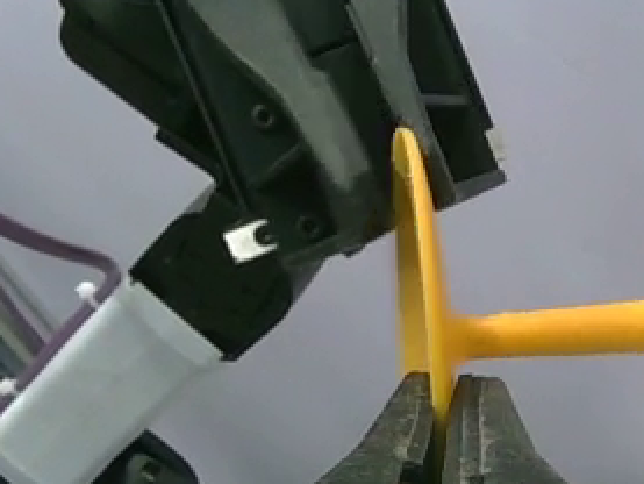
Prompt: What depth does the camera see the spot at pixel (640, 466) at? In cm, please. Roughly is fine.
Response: 78 centimeters.

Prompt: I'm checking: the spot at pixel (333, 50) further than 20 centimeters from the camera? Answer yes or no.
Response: Yes.

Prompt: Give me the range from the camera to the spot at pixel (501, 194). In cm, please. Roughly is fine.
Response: 70 centimeters.

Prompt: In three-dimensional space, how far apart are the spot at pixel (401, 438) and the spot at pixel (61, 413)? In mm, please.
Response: 383 millimeters.

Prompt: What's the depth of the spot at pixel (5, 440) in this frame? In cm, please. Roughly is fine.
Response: 49 centimeters.

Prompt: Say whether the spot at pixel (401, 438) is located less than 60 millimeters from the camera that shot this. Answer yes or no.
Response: No.

